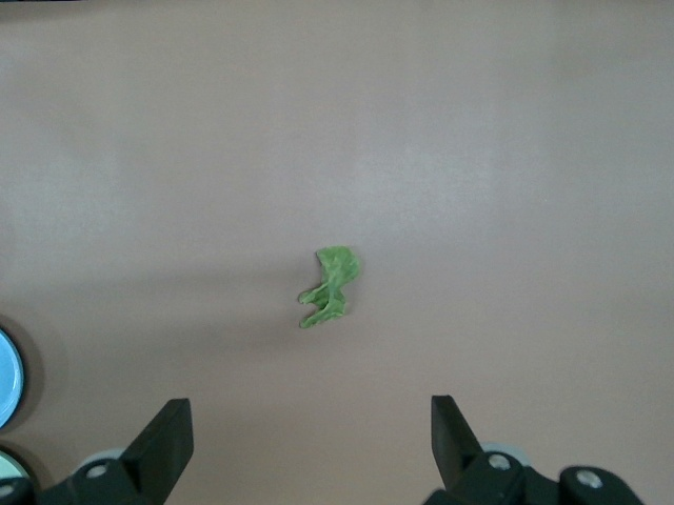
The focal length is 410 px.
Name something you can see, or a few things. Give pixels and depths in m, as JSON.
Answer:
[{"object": "lettuce", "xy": [335, 267], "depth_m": 0.588}]

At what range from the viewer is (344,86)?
1.895ft

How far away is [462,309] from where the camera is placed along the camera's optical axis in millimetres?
603

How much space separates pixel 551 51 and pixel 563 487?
63.6 cm

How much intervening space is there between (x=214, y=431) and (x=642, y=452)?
0.657 metres

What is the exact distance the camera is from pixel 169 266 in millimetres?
601

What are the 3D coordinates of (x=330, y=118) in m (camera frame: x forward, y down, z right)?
(0.581, -0.194, -0.013)

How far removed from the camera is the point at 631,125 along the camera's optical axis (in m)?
0.578

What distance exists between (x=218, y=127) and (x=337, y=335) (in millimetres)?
348

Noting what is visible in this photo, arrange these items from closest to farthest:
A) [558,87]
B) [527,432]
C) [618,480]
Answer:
1. [618,480]
2. [558,87]
3. [527,432]

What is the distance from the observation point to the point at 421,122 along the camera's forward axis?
58.1 cm

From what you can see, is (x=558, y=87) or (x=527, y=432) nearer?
(x=558, y=87)

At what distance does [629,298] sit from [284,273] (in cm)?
51.2

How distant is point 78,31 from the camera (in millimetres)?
574

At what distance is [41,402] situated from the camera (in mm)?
619

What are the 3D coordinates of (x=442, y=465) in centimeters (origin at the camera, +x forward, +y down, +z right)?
(13.3, 7.0, 3.4)

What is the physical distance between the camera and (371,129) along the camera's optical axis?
22.92 inches

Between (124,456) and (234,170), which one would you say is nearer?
(124,456)
